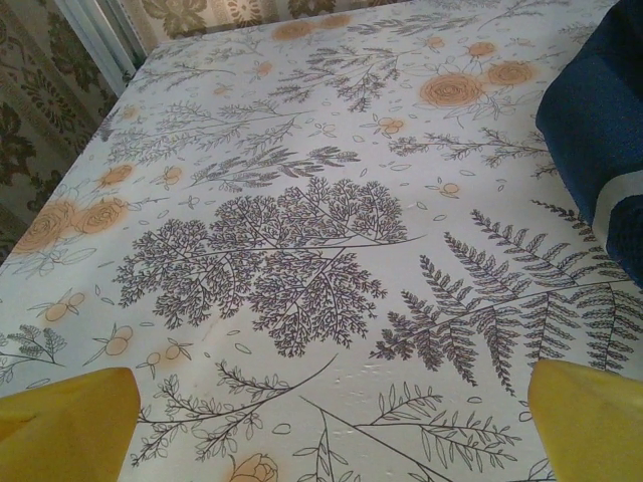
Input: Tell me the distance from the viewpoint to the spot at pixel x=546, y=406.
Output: 0.087 metres.
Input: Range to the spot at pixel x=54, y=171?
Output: 0.354 metres.
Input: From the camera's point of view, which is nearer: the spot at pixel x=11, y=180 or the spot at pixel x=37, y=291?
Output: The spot at pixel x=37, y=291.
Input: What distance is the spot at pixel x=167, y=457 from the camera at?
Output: 0.147 metres.
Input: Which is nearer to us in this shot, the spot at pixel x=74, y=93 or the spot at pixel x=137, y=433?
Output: The spot at pixel x=137, y=433.
